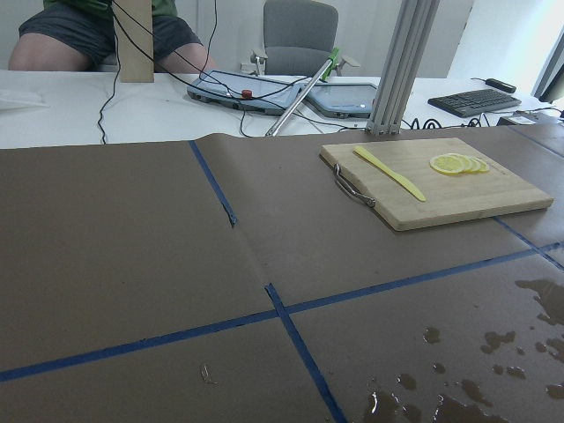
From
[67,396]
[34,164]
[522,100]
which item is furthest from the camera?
[522,100]

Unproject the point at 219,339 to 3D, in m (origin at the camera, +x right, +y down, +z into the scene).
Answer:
(-0.058, 0.116, 0.379)

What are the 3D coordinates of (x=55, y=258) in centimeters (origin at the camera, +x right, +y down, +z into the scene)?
(-24.0, 4.7, 43.2)

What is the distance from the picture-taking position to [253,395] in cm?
33.8

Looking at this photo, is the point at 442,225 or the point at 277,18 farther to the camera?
the point at 277,18

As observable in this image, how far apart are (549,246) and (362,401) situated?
1.359ft

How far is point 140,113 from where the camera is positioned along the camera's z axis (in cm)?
101.8

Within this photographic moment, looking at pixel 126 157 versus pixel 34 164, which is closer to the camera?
pixel 34 164

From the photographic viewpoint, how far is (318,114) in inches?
46.08

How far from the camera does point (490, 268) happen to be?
52.8cm

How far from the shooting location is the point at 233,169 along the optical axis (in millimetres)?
641

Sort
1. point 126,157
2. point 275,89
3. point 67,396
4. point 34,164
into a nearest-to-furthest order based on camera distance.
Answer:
point 67,396
point 34,164
point 126,157
point 275,89

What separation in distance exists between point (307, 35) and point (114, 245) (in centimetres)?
216.3

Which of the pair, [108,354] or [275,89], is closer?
[108,354]

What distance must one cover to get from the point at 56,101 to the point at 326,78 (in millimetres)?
859

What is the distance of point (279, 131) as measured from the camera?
103.8 centimetres

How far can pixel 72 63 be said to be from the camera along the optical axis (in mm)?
1269

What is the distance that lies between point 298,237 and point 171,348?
218 millimetres

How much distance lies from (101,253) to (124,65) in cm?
87.2

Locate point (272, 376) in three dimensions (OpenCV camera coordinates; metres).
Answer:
(-0.008, 0.141, 0.355)

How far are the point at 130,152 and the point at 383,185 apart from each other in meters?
0.396

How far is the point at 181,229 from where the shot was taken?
0.502m

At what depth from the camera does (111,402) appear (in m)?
0.317
